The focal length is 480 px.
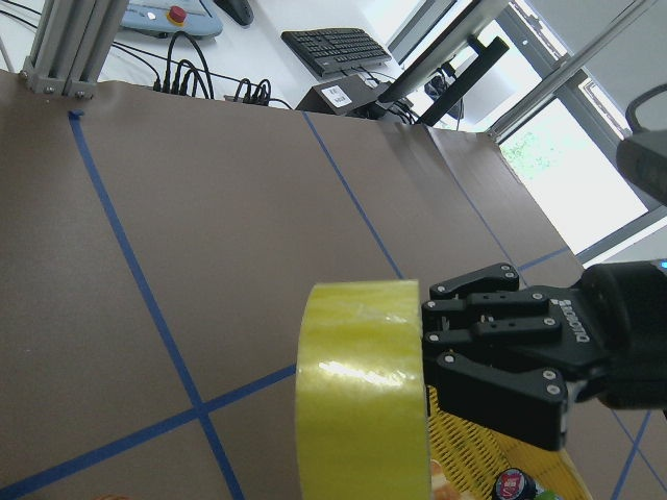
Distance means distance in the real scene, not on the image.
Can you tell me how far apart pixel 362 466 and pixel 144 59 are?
80.4 cm

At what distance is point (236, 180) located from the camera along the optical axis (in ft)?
2.090

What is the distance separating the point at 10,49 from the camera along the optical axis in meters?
0.657

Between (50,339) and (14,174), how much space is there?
16.9 centimetres

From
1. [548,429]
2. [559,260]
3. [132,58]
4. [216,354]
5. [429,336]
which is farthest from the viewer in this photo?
[559,260]

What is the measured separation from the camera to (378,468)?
19.6 cm

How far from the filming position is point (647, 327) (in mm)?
233

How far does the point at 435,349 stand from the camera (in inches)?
9.81

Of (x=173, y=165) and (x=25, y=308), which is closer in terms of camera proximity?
(x=25, y=308)

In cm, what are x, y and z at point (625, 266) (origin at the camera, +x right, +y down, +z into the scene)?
(15.8, 0.8, 26.1)

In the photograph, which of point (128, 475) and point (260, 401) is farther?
point (260, 401)

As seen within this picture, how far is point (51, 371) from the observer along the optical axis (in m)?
0.380

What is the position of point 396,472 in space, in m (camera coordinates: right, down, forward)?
(0.026, 0.089, 0.196)

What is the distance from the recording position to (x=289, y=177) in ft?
2.339

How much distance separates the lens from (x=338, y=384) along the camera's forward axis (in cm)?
20.1

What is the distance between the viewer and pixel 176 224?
1.762 ft

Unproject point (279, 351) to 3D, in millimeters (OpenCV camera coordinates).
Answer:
(-59, 109, 530)

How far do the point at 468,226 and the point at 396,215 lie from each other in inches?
9.10

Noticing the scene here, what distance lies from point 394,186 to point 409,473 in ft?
2.434

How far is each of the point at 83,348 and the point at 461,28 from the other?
86.0 centimetres

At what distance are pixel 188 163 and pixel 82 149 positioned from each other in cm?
12.2

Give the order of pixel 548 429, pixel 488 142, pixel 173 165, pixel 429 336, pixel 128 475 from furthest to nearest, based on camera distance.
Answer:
pixel 488 142
pixel 173 165
pixel 128 475
pixel 429 336
pixel 548 429

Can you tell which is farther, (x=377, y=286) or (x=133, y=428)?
(x=133, y=428)
